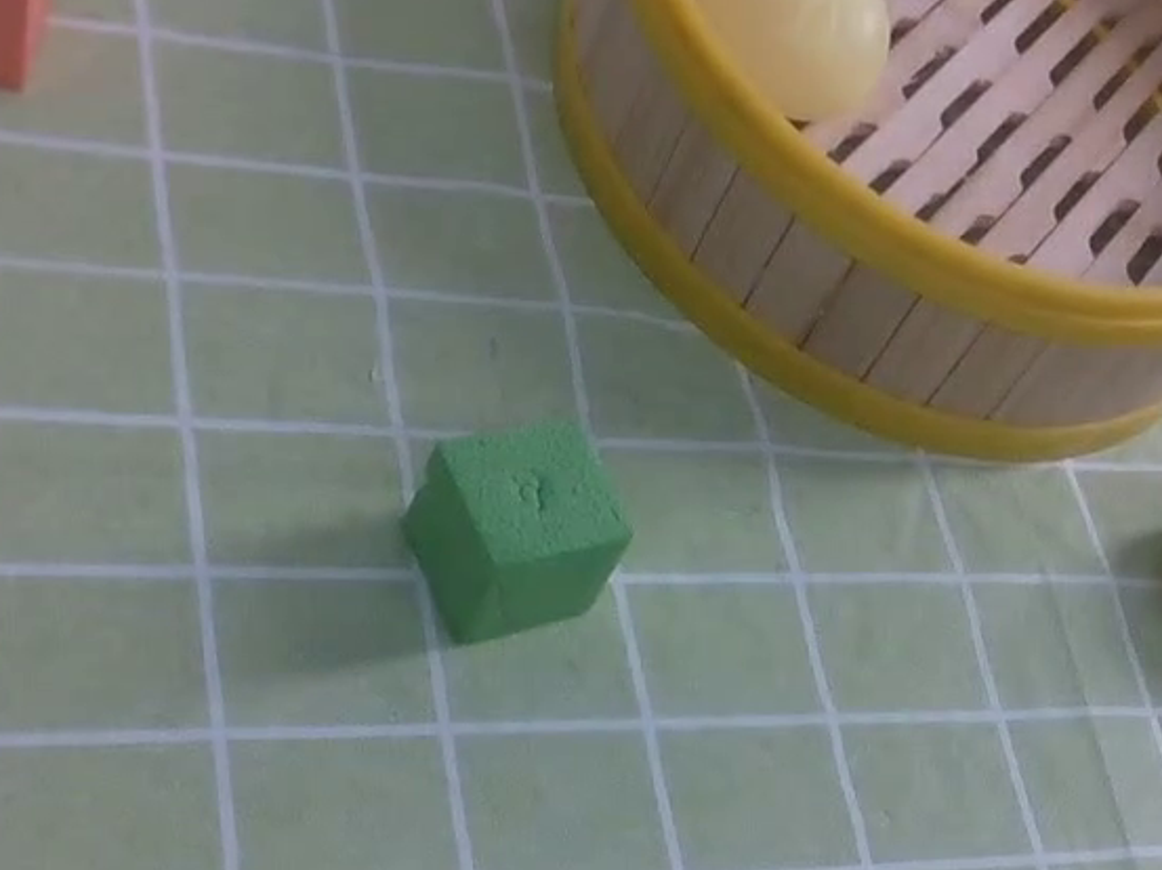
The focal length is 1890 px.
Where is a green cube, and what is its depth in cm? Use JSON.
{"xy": [513, 515], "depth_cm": 41.0}
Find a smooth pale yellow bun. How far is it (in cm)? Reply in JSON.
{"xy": [793, 7], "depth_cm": 48.6}
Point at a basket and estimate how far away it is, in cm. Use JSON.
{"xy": [980, 259], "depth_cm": 45.7}
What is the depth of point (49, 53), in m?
0.46
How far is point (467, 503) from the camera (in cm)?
40.7
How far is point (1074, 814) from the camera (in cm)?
47.2
